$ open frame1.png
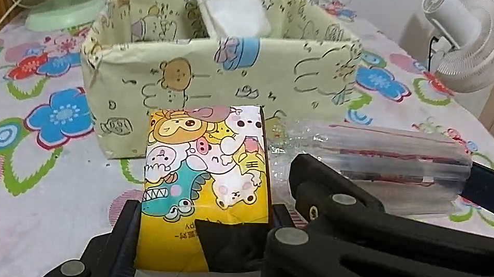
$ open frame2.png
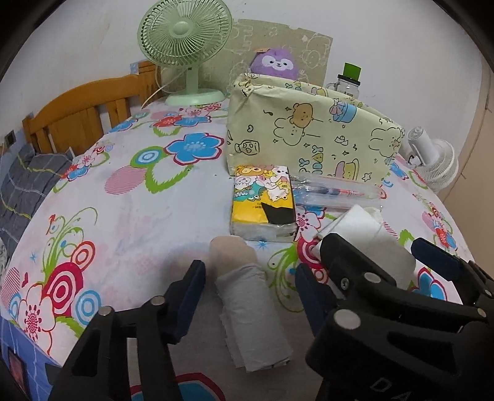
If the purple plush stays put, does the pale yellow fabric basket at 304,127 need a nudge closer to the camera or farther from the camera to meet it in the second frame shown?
farther

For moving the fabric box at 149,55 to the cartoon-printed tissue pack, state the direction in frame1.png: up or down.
down

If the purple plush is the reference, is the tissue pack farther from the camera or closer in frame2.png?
closer

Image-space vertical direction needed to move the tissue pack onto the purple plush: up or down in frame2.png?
up

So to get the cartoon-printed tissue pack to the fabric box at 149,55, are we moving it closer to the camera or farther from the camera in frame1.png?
farther

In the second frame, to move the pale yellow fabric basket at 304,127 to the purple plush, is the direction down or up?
up

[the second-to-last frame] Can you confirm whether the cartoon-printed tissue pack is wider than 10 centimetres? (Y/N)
N

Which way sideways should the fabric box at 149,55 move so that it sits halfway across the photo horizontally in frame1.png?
right

